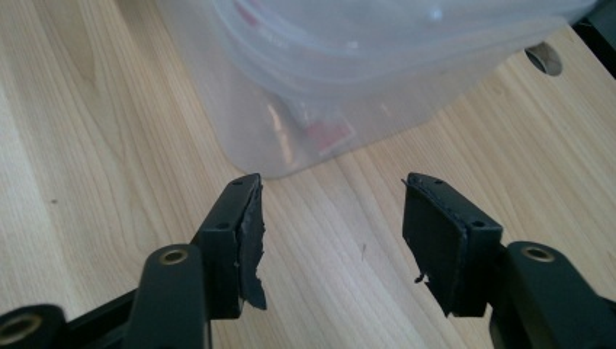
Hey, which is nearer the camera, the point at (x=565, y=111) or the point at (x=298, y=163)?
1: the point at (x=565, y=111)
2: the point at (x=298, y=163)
2
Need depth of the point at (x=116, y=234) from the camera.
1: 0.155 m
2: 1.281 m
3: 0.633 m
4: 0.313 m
1
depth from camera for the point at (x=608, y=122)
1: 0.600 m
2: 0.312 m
2
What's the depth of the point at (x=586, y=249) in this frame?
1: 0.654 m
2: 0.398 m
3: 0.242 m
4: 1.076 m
3
